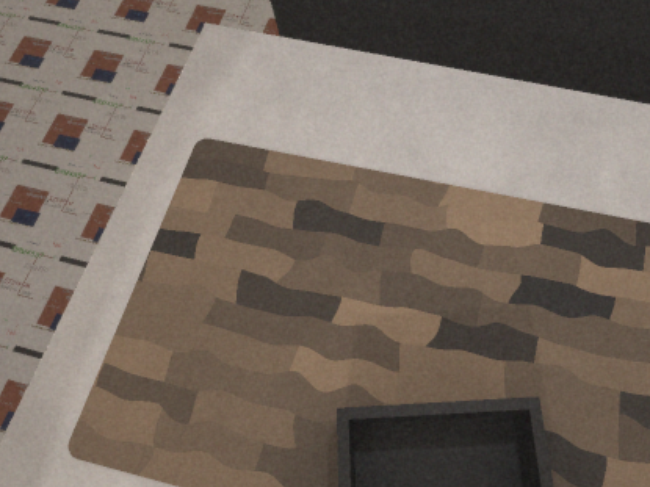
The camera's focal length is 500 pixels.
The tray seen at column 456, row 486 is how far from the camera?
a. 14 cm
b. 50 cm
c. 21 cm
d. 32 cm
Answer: d
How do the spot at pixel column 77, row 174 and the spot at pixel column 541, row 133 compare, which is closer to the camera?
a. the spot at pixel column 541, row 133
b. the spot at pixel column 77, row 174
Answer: a
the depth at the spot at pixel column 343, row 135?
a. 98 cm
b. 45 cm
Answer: b
